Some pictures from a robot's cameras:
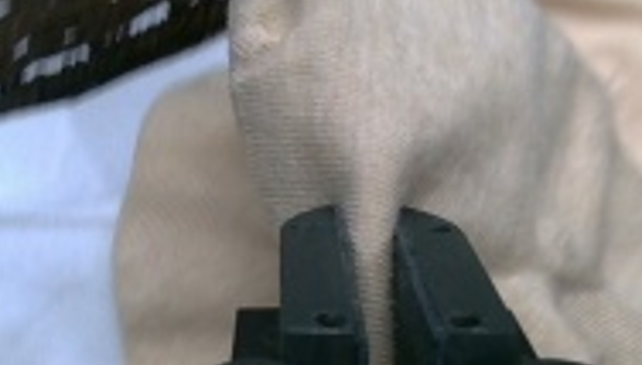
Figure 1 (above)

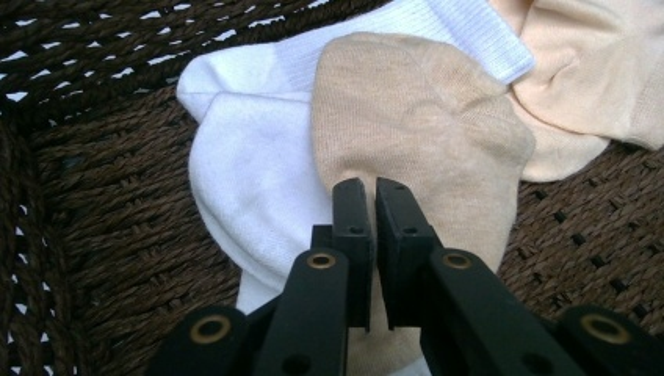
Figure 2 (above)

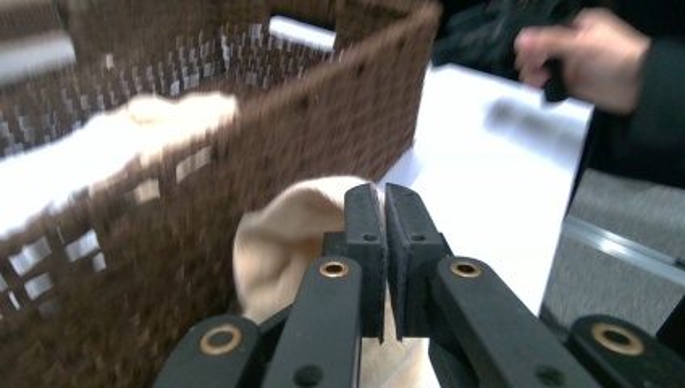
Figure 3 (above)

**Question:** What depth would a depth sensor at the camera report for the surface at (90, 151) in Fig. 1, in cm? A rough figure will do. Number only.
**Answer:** 18

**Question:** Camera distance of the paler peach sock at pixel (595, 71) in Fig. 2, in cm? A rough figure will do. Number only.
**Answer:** 15

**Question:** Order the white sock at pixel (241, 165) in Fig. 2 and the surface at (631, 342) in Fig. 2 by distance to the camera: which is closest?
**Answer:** surface at (631, 342) in Fig. 2

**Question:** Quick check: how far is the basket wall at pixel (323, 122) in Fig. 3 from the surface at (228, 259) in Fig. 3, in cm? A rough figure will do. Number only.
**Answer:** 9

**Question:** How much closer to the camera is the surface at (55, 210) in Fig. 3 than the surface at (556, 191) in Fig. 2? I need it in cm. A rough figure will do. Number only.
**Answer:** 5

